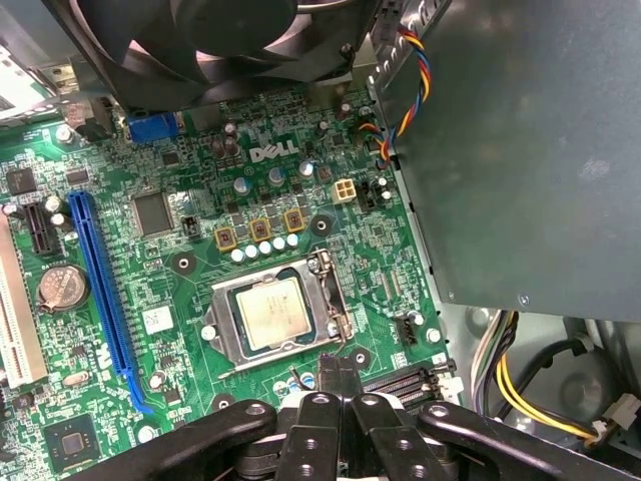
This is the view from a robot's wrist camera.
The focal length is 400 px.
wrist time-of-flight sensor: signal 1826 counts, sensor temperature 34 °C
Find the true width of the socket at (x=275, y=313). about 46mm
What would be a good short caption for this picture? Robot gripper inside an open desktop computer
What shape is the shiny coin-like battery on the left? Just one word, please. Round
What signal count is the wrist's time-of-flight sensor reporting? The wrist's time-of-flight sensor reports a signal of 1826 counts.
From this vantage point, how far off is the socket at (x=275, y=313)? about 203mm
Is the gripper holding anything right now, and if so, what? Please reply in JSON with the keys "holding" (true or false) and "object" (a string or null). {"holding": false, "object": null}
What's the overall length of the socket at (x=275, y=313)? about 69mm
